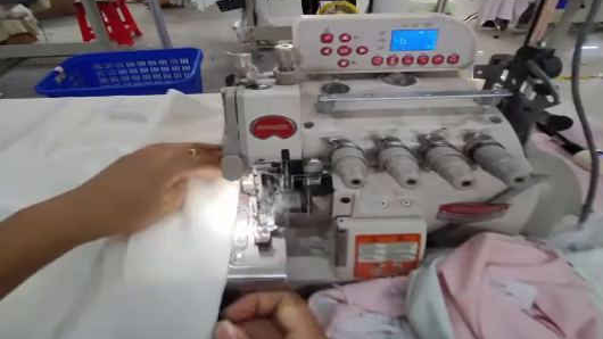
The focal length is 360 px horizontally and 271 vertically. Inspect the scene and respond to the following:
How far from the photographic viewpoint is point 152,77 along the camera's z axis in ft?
6.58

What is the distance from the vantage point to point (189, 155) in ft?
1.05

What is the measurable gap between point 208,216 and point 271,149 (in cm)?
9.7

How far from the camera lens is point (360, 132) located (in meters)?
0.27

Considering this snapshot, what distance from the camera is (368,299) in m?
0.36

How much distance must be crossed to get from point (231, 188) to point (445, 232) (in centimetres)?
19.8

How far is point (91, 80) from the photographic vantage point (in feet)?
6.40

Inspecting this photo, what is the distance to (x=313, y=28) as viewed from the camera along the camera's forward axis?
270 millimetres

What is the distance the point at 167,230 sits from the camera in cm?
30.8

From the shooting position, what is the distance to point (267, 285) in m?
0.31

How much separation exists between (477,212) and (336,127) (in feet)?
0.53

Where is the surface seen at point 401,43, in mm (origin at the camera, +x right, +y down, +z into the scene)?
(86, -138, 289)

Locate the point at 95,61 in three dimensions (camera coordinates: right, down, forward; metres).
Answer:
(-1.186, -0.781, 1.873)

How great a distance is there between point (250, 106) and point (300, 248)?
0.568 ft

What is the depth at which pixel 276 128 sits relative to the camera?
10.25 inches

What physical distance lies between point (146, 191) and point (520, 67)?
33.8 centimetres

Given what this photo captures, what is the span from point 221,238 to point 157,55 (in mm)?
1925

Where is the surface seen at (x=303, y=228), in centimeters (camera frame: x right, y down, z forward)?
(0.0, 5.9, 33.9)
